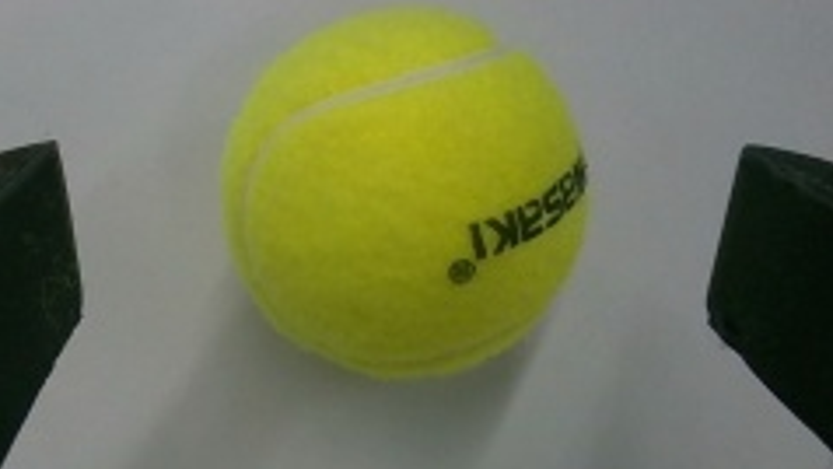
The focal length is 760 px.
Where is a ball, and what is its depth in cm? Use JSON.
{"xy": [404, 194], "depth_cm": 11.1}
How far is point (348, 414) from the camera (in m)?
0.157
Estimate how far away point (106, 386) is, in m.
0.153
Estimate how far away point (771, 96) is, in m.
0.205
